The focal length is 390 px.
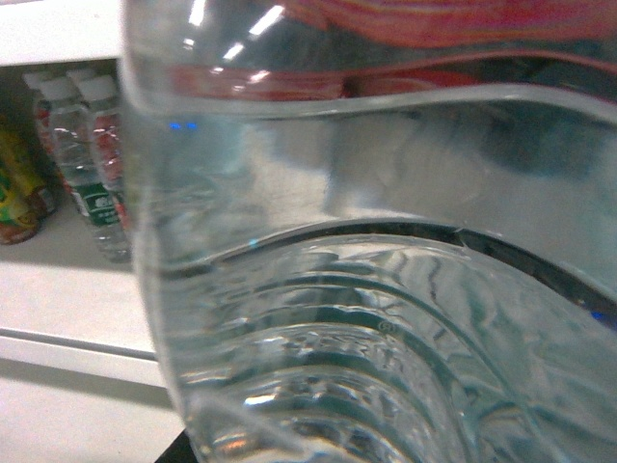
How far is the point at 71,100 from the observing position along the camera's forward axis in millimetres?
401

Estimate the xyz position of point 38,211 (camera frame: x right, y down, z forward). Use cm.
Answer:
(-43.6, -4.7, 59.6)

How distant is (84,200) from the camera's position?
0.444 meters

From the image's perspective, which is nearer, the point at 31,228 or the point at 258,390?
the point at 258,390

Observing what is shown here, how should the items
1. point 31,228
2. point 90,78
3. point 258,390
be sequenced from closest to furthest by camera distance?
1. point 258,390
2. point 90,78
3. point 31,228

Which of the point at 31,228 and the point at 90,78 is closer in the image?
the point at 90,78

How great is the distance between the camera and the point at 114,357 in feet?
1.238

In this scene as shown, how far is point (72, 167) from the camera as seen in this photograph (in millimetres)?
427

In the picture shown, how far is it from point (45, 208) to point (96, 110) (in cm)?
31.8

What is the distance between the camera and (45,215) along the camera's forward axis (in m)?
0.615

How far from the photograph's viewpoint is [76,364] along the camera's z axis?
15.56 inches

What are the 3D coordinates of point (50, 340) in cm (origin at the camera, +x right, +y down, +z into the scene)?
(-28.3, 10.5, 40.5)

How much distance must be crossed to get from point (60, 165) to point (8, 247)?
0.231m

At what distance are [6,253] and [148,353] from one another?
0.348 m

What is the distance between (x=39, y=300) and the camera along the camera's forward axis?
1.487 ft

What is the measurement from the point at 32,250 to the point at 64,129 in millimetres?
236

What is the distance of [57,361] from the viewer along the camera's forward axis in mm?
402
